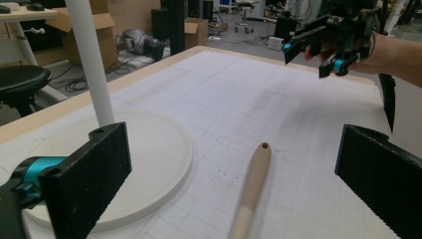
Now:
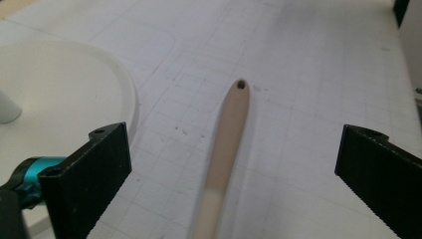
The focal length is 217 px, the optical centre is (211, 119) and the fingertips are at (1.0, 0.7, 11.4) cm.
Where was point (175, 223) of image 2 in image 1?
[218, 230]
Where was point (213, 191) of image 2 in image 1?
[246, 207]
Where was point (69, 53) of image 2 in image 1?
[148, 118]
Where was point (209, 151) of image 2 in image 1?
[242, 187]
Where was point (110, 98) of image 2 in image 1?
[176, 147]
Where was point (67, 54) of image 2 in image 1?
[147, 118]
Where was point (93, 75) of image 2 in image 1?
[164, 132]
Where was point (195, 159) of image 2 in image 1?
[232, 191]
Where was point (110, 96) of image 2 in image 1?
[176, 146]
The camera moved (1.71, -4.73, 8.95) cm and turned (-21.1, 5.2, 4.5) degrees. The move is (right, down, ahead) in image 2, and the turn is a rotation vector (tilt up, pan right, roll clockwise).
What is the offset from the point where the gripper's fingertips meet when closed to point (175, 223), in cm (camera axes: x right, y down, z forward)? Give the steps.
In image 1: (218, 230)
Lens distortion: small
With the camera's turn undone = (218, 230) rotated by (21.1, -5.2, -4.5) degrees = (203, 142)
Disparity in y = 142 − 223 = -81 px
Pixels from centre = 142 − 119 = 23 px
Depth = (focal length × move down − pixels from centre × move ahead) ÷ disparity = (217 × (-4.73) − 23 × 8.95) ÷ (-81) = (-1026.41 − 205.85) ÷ (-81) = -1232.26 ÷ (-81) = 15.2 cm
Right of the camera = (x − centre x) × depth ÷ focal length = (175 − 211) × 15.2 ÷ 217 = -2.5 cm
Down from the camera = (y − centre y) × depth ÷ focal length = (223 − 119) × 15.2 ÷ 217 = 7.3 cm
Offset = (right, down, depth) − fingertips = (-2.5, 7.3, 15.2) − (1.0, 0.7, 11.4) = (-3.5, 6.6, 3.8) cm
Is that point where the fingertips would close? no
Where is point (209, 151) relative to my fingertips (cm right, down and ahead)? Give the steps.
In image 1: (242, 187)
Lens distortion: small
With the camera's turn undone = (242, 187) rotated by (21.1, -5.2, -4.5) degrees = (223, 103)
Disparity in y = 103 − 151 = -48 px
Pixels from centre = 103 − 119 = -16 px
Depth = (focal length × move down − pixels from centre × move ahead) ÷ disparity = (217 × (-4.73) − (-16) × 8.95) ÷ (-48) = (-1026.41 − (-143.2)) ÷ (-48) = -883.21 ÷ (-48) = 18.4 cm
Right of the camera = (x − centre x) × depth ÷ focal length = (209 − 211) × 18.4 ÷ 217 = -0.2 cm
Down from the camera = (y − centre y) × depth ÷ focal length = (151 − 119) × 18.4 ÷ 217 = 2.7 cm
Offset = (right, down, depth) − fingertips = (-0.2, 2.7, 18.4) − (1.0, 0.7, 11.4) = (-1.2, 2.0, 7.0) cm
Is that point where the fingertips would close? no
